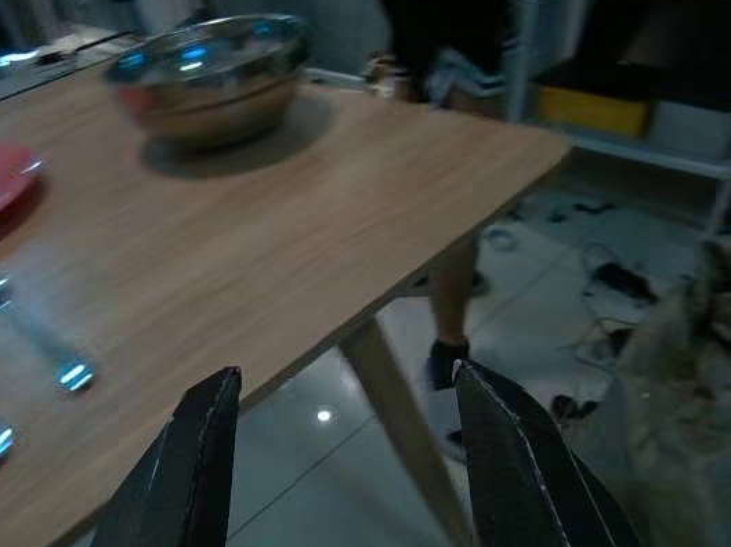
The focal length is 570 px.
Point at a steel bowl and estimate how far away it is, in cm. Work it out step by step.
Position in the image: (216, 84)
Endpoints: (124, 110), (307, 56)
Apparent size = sqrt((307 - 124)^2 + (110 - 56)^2) = 191 px
Actual size: about 15.7 cm
Distance from the camera = focal length * actual size / apparent size = 570 * 15.7 / 191 = 46.9 cm
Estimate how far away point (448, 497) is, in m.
0.73
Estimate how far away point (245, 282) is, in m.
0.35
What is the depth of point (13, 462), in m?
0.27
